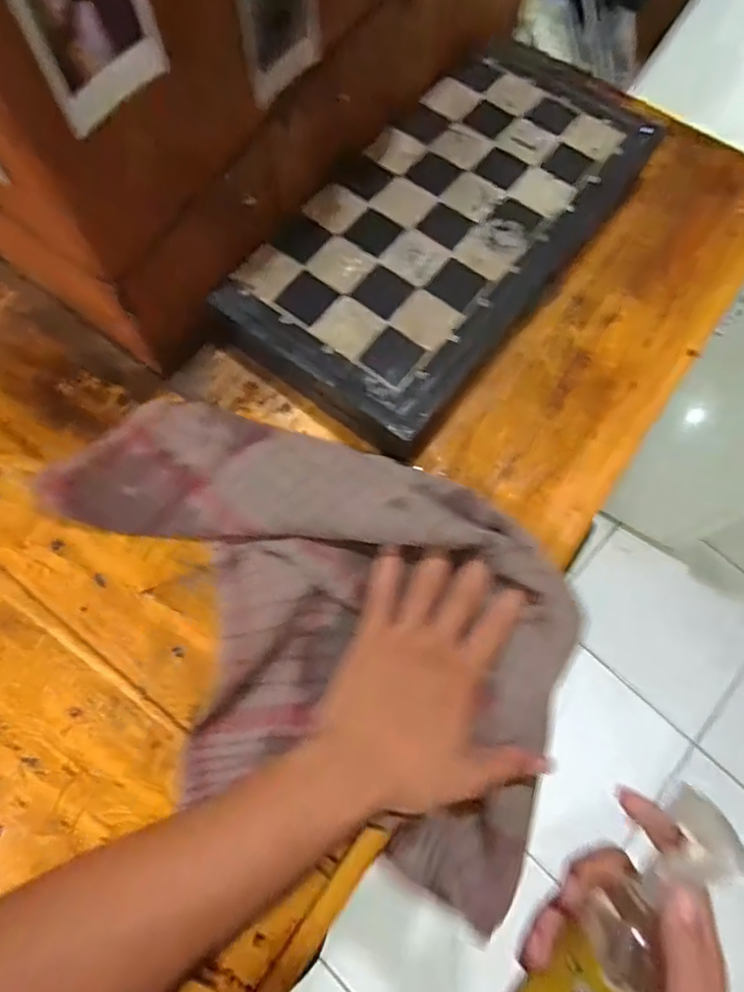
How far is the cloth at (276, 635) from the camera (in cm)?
41.1
